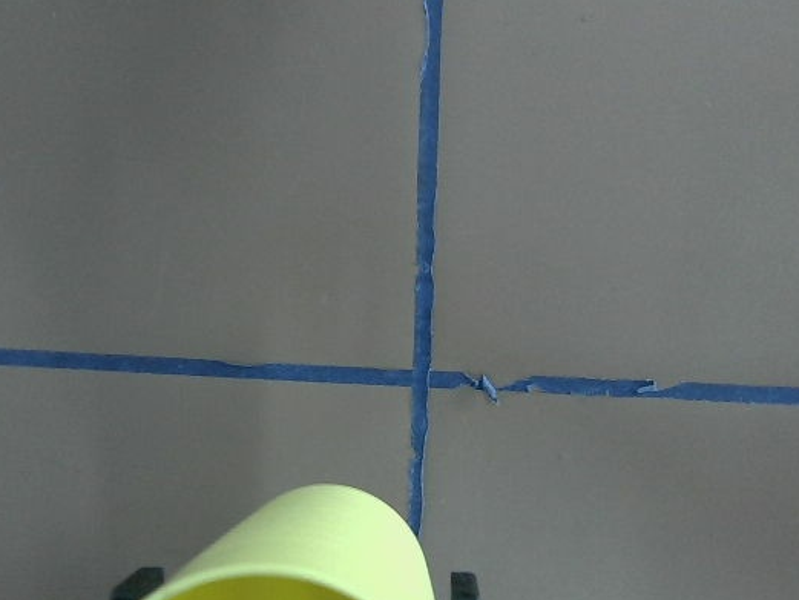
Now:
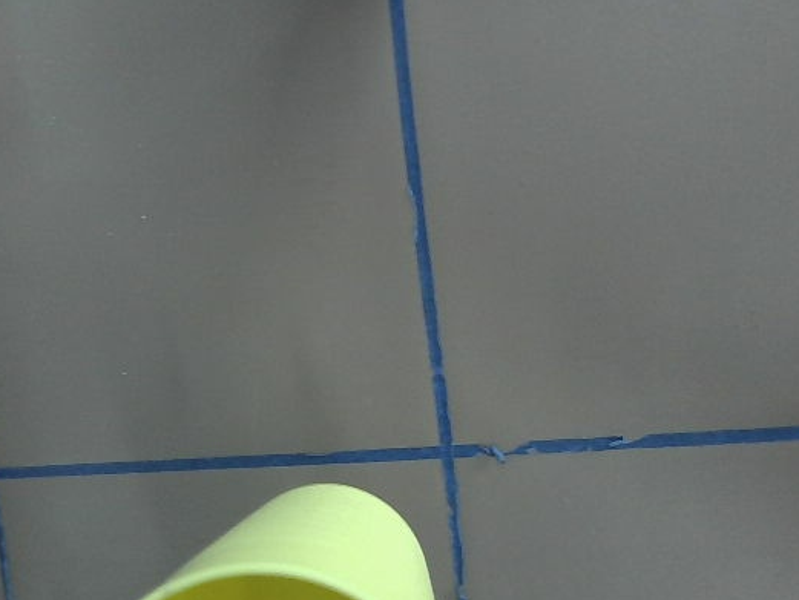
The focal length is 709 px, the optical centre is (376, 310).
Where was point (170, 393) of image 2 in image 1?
[38, 256]
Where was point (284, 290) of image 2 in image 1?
[224, 127]
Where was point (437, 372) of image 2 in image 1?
[426, 269]
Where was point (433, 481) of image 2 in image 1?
[397, 413]
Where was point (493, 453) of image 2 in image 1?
[482, 386]
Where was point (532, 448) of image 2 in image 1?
[533, 385]
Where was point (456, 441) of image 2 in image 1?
[435, 365]
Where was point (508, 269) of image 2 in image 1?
[545, 139]
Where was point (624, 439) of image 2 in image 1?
[655, 385]
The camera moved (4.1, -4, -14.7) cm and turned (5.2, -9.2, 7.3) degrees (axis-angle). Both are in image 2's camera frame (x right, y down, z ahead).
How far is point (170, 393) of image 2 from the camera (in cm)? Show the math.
In image 1: (38, 256)
Lens distortion: small
Without the rotation = (38, 256) rotated by (-5.2, 9.2, -7.3) degrees = (169, 355)
Shift in y = 355 - 393 = -38 px
Pixels from centre = 355 - 310 = 45 px
Depth = (focal length × move down - pixels from centre × move ahead) / shift = (709 × (-4) - 45 × (-14.7)) / (-38) = (-2836 - (-661.5)) / (-38) = -2174.5 / (-38) = 57.2 cm
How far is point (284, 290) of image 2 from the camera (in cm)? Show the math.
In image 1: (224, 127)
Lens distortion: small
Without the rotation = (224, 127) rotated by (-5.2, 9.2, -7.3) degrees = (325, 210)
Shift in y = 210 - 290 = -80 px
Pixels from centre = 210 - 310 = -100 px
Depth = (focal length × move down - pixels from centre × move ahead) / shift = (709 × (-4) - (-100) × (-14.7)) / (-80) = (-2836 - 1470) / (-80) = -4306 / (-80) = 53.8 cm
